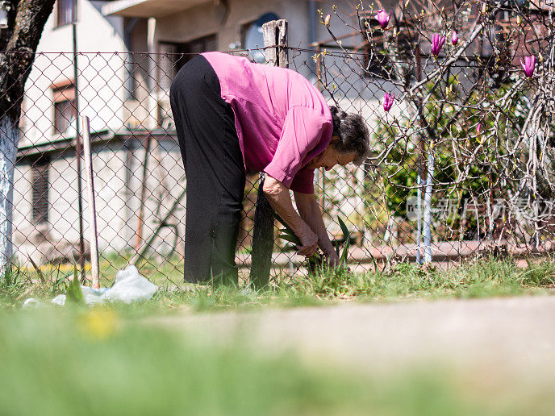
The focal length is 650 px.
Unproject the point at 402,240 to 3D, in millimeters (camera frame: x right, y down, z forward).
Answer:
(1135, 296, 5900)

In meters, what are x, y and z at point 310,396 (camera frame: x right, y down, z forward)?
(0.05, 0.31, 1.08)

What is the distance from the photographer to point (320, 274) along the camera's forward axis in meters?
3.25

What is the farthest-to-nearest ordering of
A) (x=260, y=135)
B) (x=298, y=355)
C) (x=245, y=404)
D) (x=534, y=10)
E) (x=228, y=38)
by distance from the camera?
(x=228, y=38) > (x=534, y=10) > (x=260, y=135) > (x=298, y=355) > (x=245, y=404)

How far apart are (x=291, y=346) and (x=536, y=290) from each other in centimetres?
227

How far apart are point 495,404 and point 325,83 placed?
3.40 meters

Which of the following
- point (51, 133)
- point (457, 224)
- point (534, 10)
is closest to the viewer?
point (534, 10)

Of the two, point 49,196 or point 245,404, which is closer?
point 245,404

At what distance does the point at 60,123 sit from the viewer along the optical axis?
45.7ft

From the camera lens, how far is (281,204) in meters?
3.12

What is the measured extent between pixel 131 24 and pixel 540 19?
9933mm

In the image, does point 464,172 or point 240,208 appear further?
point 464,172

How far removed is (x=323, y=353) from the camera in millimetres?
1320

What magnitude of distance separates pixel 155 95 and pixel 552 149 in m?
9.58

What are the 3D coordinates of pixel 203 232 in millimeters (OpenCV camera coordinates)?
(-356, 119, 3115)

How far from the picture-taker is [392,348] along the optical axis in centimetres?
141

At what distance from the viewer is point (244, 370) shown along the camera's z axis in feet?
3.59

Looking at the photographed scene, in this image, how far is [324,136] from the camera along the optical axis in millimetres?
3168

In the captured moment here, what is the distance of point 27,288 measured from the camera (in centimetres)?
330

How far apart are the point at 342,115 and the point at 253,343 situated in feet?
7.26

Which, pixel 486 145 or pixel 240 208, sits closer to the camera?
pixel 240 208

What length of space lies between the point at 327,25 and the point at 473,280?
178 cm

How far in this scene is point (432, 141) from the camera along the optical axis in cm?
415
